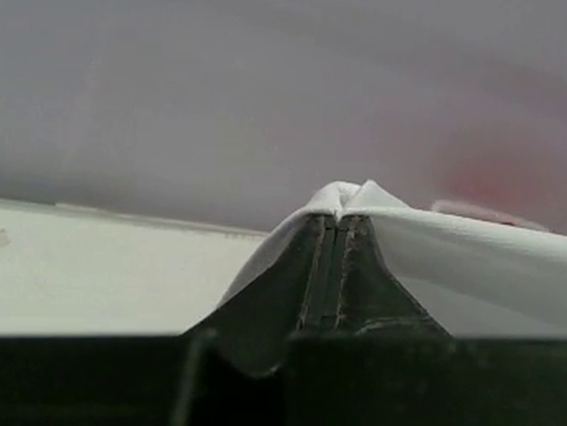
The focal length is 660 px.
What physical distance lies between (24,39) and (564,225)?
2.953ft

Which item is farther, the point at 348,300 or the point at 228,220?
the point at 228,220

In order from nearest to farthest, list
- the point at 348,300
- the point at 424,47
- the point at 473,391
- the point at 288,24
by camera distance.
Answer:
the point at 473,391, the point at 348,300, the point at 288,24, the point at 424,47

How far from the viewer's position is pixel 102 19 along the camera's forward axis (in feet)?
2.338

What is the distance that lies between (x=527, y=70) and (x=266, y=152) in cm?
37.7

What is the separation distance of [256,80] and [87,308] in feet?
1.079

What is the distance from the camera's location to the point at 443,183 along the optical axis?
0.995 metres

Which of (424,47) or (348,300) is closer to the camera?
(348,300)

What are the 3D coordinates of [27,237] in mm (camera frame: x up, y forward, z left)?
(-27, 821, 302)

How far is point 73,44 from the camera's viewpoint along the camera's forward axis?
730 mm

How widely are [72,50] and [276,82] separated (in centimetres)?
23.5

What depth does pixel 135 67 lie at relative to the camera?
0.762m

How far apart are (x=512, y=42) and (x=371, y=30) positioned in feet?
0.660

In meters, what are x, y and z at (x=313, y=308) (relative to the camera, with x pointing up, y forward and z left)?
(-0.013, 0.092, -0.004)

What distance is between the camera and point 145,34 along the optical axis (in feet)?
2.405

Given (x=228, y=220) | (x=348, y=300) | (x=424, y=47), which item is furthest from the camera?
(x=228, y=220)

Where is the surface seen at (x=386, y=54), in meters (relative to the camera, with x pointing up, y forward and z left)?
(0.200, 0.802, -0.130)

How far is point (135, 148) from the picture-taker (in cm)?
85.0

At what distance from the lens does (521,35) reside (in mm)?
813

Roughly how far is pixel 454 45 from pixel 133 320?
0.516 m

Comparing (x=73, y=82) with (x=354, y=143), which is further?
(x=354, y=143)

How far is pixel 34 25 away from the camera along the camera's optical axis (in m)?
0.708

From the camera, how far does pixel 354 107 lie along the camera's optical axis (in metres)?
0.857
